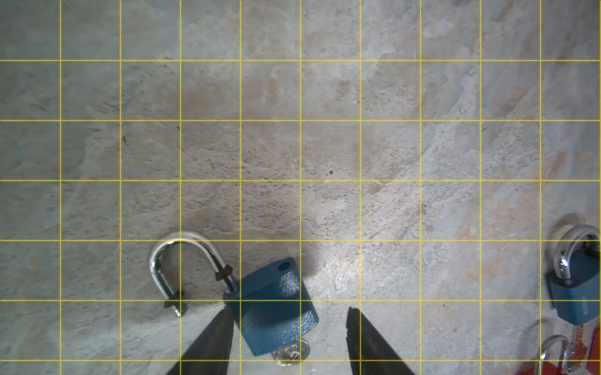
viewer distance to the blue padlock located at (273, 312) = 0.099m
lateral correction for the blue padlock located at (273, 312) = left: 0.007m
